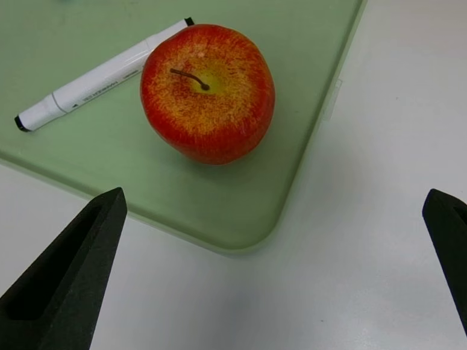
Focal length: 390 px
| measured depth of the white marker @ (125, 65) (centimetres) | 28.0 |
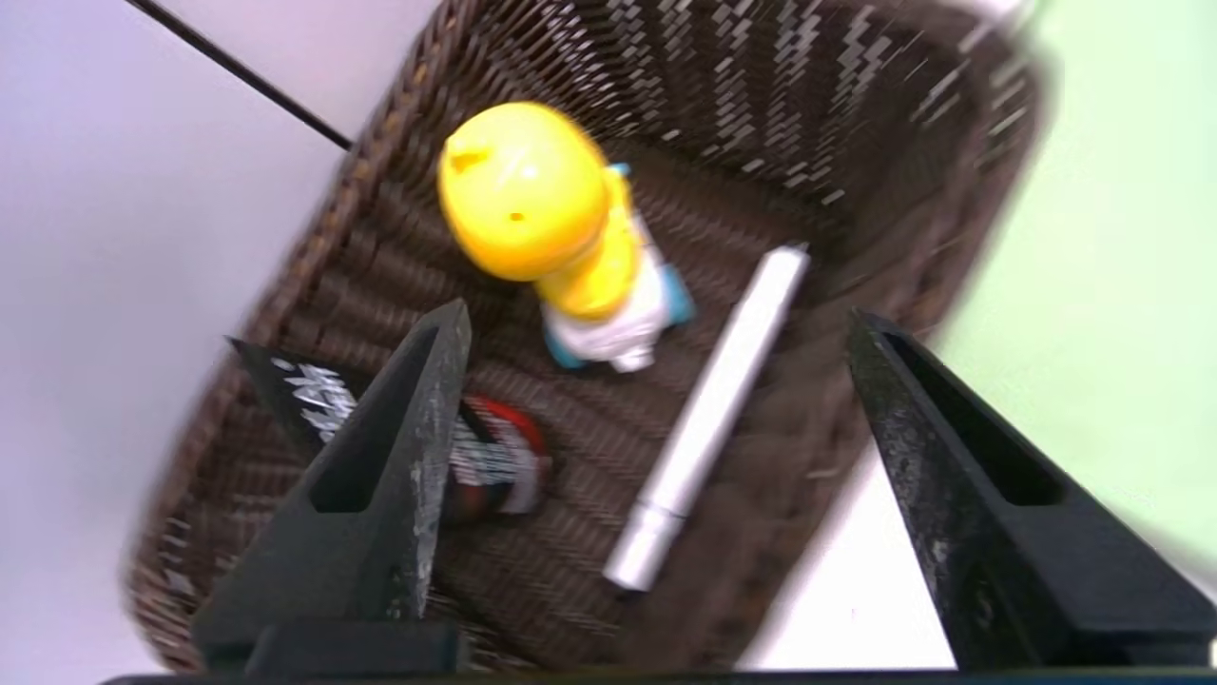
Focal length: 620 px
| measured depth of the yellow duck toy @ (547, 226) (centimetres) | 17.6 |
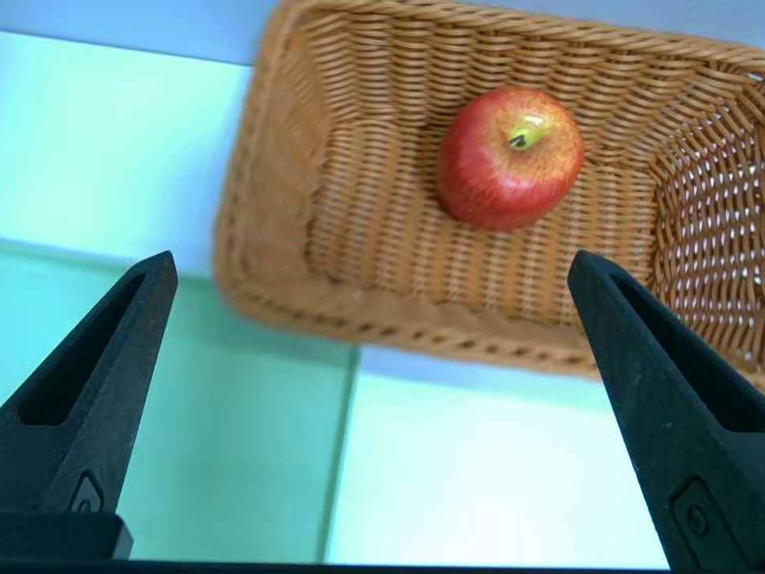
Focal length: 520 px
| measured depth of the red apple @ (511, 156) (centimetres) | 27.6 |
